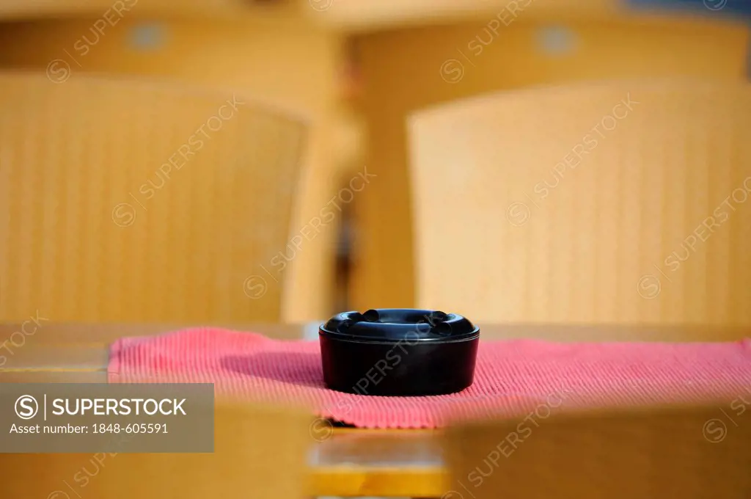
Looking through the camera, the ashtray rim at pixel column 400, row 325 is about 83cm away.
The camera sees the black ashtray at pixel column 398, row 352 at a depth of 82cm.
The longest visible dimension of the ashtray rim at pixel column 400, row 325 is 11cm.
